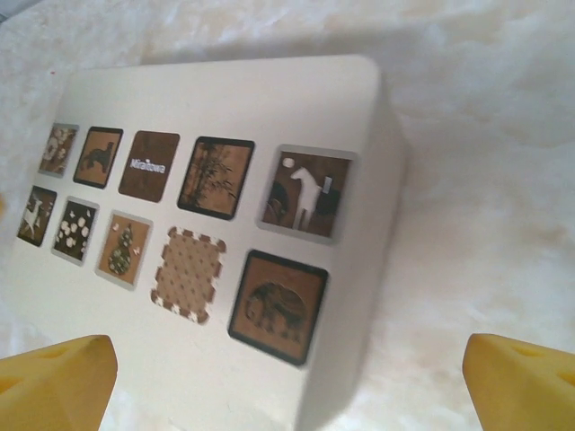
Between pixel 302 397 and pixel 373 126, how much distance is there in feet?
0.356

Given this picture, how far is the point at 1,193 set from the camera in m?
0.457

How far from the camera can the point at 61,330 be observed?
0.680 feet

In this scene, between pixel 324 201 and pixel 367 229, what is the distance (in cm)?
3.2

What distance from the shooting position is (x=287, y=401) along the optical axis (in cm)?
13.3

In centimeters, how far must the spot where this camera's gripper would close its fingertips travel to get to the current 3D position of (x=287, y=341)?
4.6

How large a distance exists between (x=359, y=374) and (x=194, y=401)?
0.097 metres

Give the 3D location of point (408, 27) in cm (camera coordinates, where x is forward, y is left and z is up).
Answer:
(23.3, -8.0, 12.8)

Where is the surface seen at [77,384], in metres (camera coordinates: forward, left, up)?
(0.078, 0.047, -0.037)

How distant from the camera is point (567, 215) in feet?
0.569

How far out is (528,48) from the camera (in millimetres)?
197

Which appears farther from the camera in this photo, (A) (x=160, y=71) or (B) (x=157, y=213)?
(A) (x=160, y=71)

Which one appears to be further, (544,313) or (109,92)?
(109,92)

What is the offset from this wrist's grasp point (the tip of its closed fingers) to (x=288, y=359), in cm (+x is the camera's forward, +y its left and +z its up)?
(4.3, 0.0, -1.9)

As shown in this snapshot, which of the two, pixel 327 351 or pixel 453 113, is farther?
pixel 453 113

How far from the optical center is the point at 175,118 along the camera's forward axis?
0.638 ft

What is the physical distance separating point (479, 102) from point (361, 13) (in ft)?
0.366

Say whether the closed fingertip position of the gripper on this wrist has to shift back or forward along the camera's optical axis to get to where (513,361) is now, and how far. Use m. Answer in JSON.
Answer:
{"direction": "back", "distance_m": 0.018}

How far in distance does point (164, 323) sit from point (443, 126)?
190mm

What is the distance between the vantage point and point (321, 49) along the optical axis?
0.263 metres

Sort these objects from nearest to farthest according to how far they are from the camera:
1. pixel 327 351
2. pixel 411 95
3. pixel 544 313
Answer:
pixel 327 351
pixel 544 313
pixel 411 95

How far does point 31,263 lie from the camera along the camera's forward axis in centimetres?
23.6

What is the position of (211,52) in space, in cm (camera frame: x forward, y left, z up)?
(31.9, 6.9, 15.1)

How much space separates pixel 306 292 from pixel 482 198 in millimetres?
120

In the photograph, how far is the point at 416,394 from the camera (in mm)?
188

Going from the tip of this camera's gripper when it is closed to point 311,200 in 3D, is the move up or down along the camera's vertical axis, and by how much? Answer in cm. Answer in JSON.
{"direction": "up", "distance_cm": 4.3}

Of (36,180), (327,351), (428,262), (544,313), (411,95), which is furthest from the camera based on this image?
(36,180)
